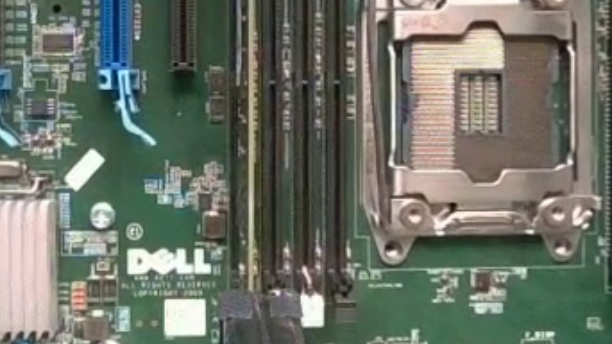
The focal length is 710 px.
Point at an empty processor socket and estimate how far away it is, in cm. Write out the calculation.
Position in the image: (473, 101)
Opposite edges: (378, 102), (592, 99)
Size in pixels = √((592 − 378)² + (102 − 99)²) = 214 px
Real size ≈ 7.1 cm
Depth = focal length × real size ÷ size in pixels = 710 × 7.1 ÷ 214 = 23.6 cm
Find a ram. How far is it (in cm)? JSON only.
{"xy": [251, 38], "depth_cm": 20.8}
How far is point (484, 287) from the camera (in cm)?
22.8
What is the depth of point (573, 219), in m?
0.225
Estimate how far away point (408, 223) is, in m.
0.221
